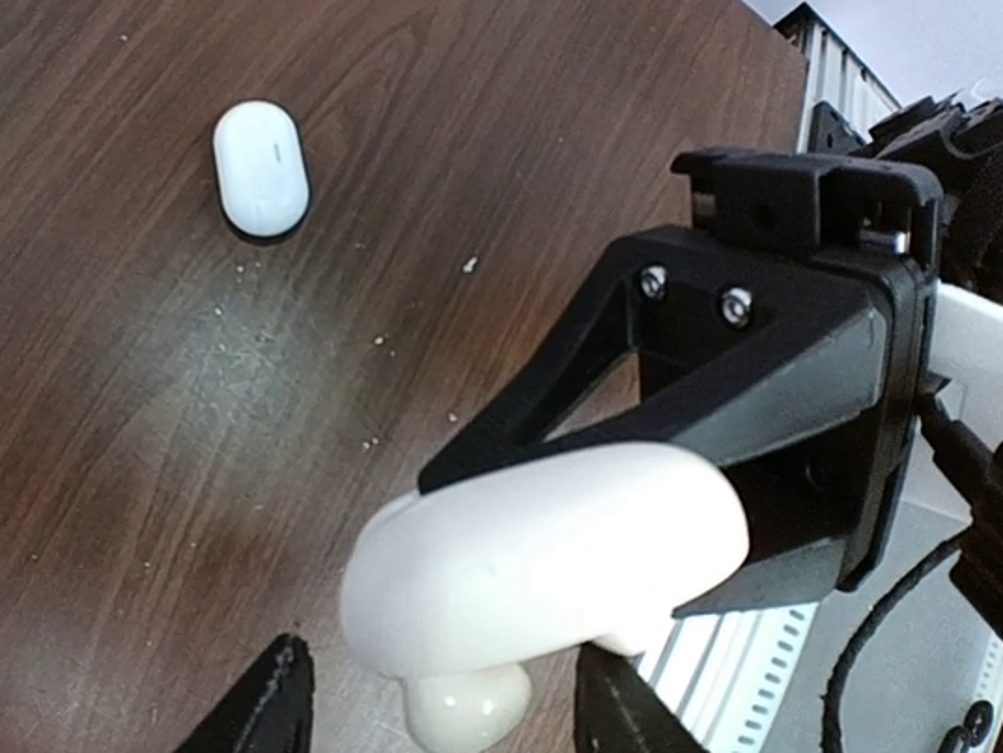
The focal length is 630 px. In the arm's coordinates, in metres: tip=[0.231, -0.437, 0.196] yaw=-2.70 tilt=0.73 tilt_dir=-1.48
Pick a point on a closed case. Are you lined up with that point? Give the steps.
Closed case: at (262, 169)
Spot straight below the gripper: (443, 668)
Gap right in the image ≈ -0.038 m
Gap up in the image ≈ 0.168 m
Image right, in the arm's axes = (cos(yaw), sin(yaw)) = (cos(-2.70), sin(-2.70)) = (-0.904, -0.427)
Image up, in the arm's axes = (-sin(yaw), cos(yaw)) = (0.427, -0.904)
Move = gap right * image right + gap up * image up = -0.038 * (-0.904, -0.427) + 0.168 * (0.427, -0.904) = (0.106, -0.136) m
Goal = tip + move = (0.231, -0.437) + (0.106, -0.136) = (0.337, -0.573) m
Length of the move = sqrt(0.106^2 + (-0.136)^2) = 0.172 m
Lined up (within 0.02 m)? 0.172 >= 0.02, so no
